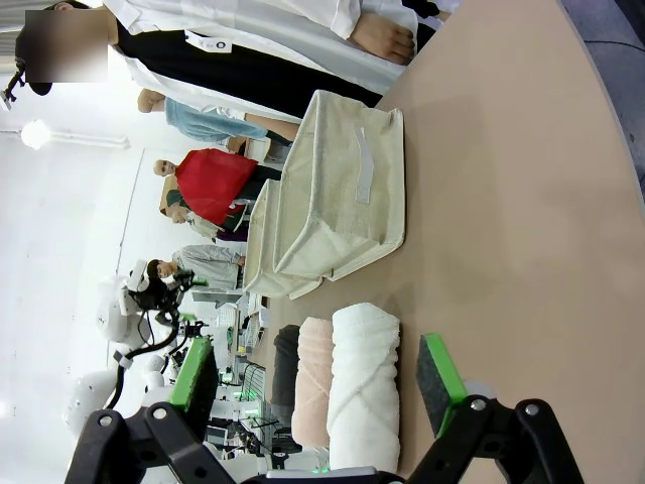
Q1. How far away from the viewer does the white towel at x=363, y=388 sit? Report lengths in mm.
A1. 391mm.

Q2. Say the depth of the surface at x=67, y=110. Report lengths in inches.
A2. 141.6in.

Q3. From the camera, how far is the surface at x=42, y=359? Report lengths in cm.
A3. 339.3cm.

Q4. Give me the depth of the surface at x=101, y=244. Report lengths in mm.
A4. 4089mm.

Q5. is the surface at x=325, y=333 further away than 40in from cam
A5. No.

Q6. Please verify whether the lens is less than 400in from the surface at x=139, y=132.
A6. Yes.

